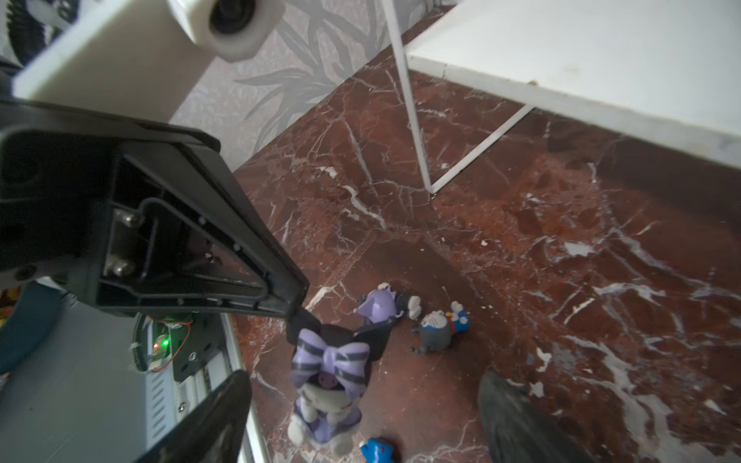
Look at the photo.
Question: From where the camera sits, is the lavender-bowed figurine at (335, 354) closer or farther than the lavender toy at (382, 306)?
Answer: Closer.

Question: With the gripper held fixed, is a leftward move what the lavender toy needs to line up with it? Return a boolean.
Answer: True

Question: is the gripper on target to within 21 millimeters relative to the lavender-bowed figurine? Return a boolean.
Answer: True

